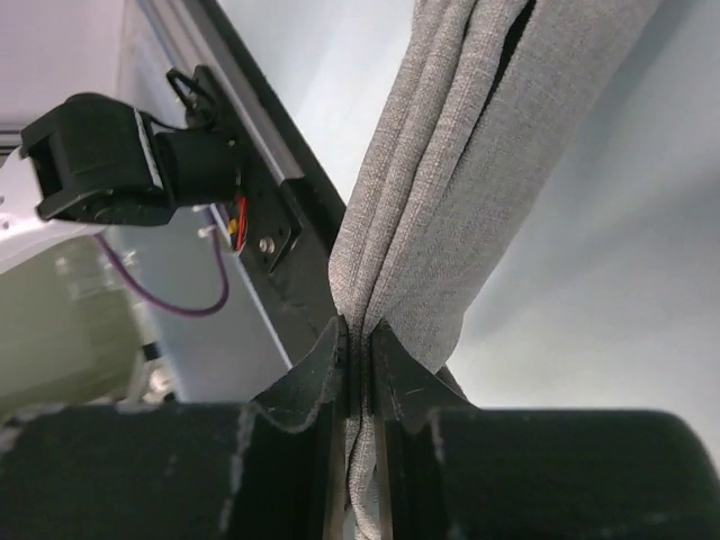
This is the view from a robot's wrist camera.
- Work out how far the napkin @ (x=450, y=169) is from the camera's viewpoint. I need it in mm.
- That's 125 mm.
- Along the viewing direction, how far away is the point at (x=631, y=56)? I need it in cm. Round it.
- Approximately 17 cm.
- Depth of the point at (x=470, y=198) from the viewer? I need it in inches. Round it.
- Roughly 5 in.
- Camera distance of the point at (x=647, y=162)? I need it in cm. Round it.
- Depth: 17 cm.
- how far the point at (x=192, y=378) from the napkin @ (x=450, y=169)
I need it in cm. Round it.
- I'd say 62 cm.
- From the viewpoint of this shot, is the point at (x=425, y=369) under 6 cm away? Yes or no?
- no
